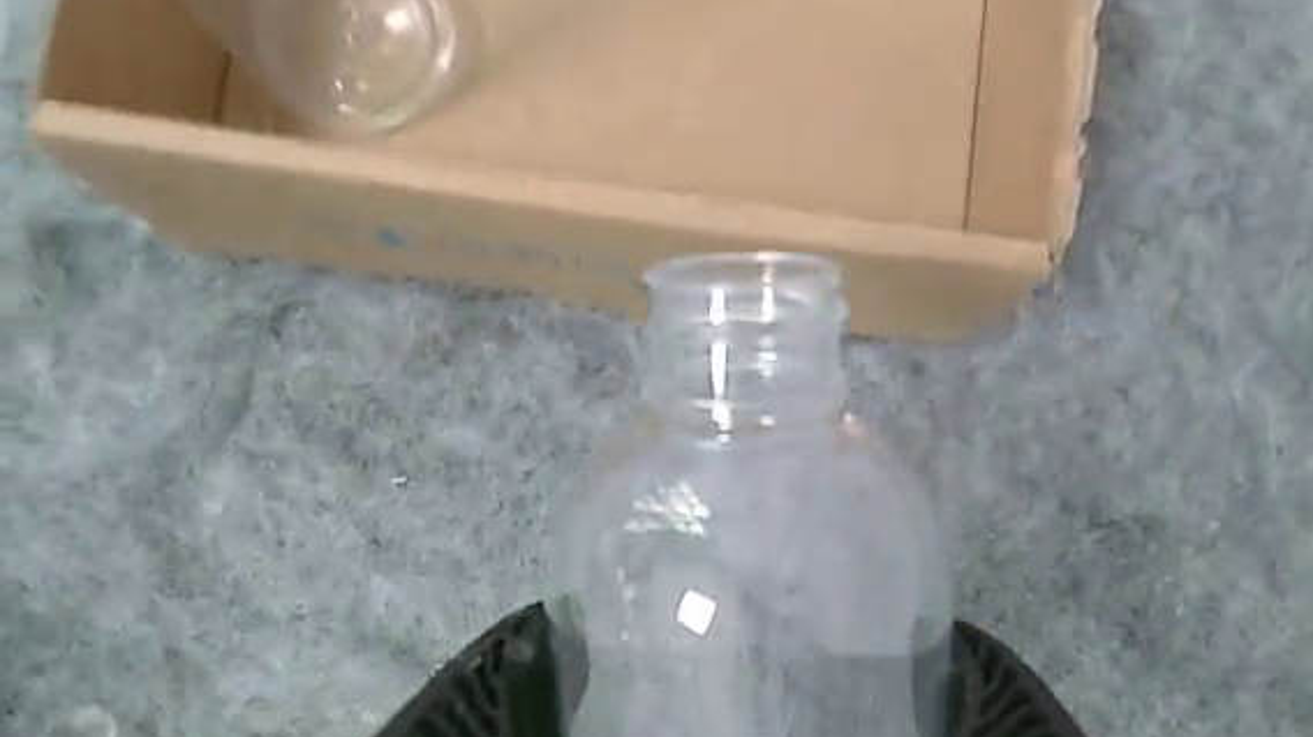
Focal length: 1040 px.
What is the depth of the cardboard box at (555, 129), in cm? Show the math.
Physical span ≈ 15.8 cm
Opposite edges: (35, 129), (1080, 129)
Span in the image = 1080 - 35 = 1045 px
Distance = focal length · physical span / span in the image = 1040 · 15.8 / 1045 = 15.7 cm
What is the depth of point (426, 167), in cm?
15.5
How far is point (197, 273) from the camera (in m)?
0.21
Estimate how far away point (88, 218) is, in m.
0.20
